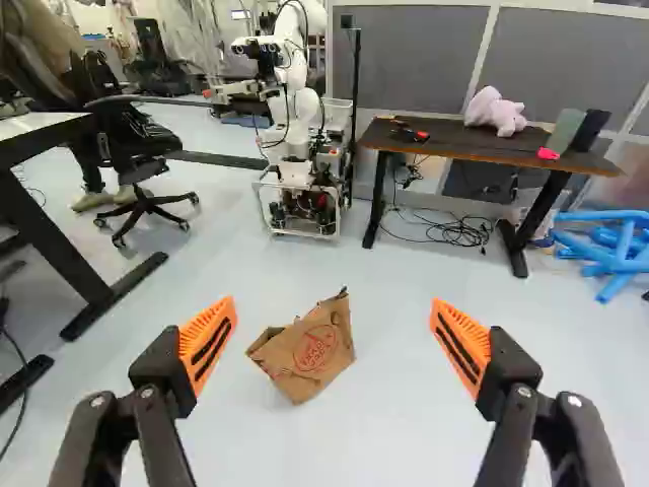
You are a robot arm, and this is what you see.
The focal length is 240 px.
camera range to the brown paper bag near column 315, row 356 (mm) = 856
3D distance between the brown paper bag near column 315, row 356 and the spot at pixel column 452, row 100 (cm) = 159.3
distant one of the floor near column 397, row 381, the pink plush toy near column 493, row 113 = pink plush toy
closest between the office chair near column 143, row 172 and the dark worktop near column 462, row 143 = dark worktop
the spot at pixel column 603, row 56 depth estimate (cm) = 113.7
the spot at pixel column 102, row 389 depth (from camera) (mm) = 899
